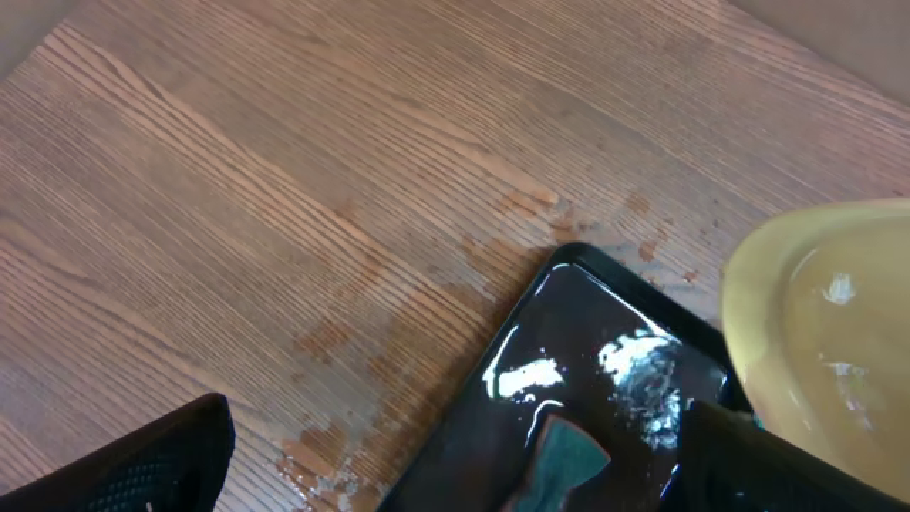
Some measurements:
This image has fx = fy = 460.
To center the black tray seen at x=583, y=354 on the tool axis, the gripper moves 10 cm to the right and 16 cm down.
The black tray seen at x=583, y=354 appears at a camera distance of 37 cm.
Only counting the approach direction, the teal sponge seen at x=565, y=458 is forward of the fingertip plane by 18 cm.
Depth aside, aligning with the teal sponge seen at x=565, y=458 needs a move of 8 cm to the right and 22 cm down.
